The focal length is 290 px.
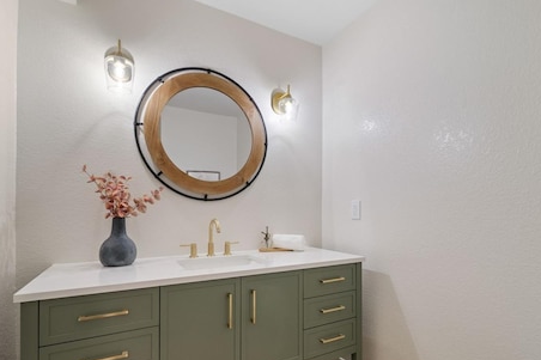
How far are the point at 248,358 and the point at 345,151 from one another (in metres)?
1.47

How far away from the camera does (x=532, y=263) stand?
1.09 m

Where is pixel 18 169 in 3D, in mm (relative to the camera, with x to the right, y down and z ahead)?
(-1230, -42, 1432)

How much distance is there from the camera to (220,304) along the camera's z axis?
124cm

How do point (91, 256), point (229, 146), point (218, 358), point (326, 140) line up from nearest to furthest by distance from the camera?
1. point (218, 358)
2. point (91, 256)
3. point (229, 146)
4. point (326, 140)

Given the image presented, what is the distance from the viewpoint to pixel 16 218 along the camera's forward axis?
1401 mm

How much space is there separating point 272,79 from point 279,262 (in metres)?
1.35

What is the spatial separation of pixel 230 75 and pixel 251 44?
0.30 meters

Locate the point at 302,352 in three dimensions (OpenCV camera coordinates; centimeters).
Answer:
(17, 92, 143)

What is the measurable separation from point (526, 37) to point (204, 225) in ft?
5.91

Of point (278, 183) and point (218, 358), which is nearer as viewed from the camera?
point (218, 358)

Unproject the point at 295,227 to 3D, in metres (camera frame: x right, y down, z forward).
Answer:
(0.19, 0.37, 2.14)

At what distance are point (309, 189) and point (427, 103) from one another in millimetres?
990

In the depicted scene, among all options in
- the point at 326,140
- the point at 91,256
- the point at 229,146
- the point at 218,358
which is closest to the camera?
the point at 218,358

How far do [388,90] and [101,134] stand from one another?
1686 millimetres

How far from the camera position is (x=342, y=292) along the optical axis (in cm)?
159

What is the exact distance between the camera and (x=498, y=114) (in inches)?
49.5

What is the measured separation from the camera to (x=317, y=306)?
4.92 ft

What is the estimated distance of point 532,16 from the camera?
120 cm

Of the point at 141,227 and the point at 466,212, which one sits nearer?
the point at 466,212

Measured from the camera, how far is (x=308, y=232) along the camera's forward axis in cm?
219

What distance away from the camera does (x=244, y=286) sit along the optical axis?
4.28 feet

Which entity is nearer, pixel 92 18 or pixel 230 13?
pixel 92 18
